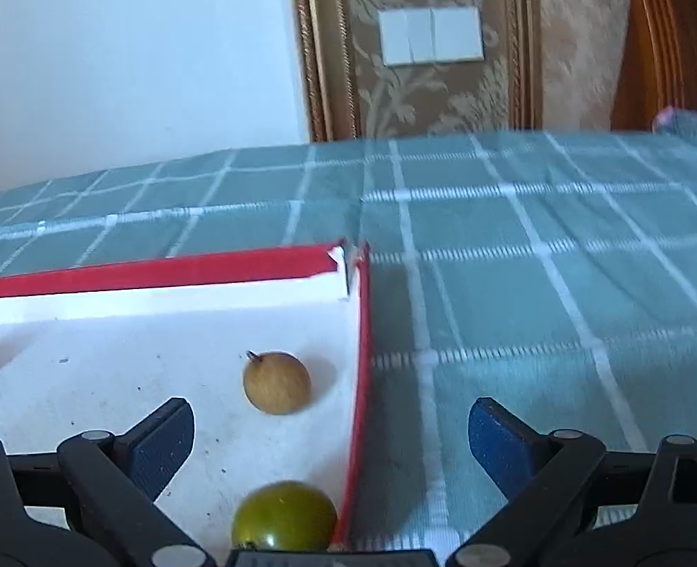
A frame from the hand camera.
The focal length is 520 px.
Input: What depth does the camera see the small brown fruit located at column 277, row 382 at? Give it in cm. Answer in a sentence.
Output: The small brown fruit located at column 277, row 382 appears at a camera distance of 21.1 centimeters.
Input: What depth does the camera see pixel column 590, row 136 at? Give it in cm. Answer in a sentence.
Output: Pixel column 590, row 136 appears at a camera distance of 54.6 centimeters.
Input: What depth does the camera see pixel column 236, row 232 at? Give it in cm. Answer in a sentence.
Output: Pixel column 236, row 232 appears at a camera distance of 40.1 centimeters.
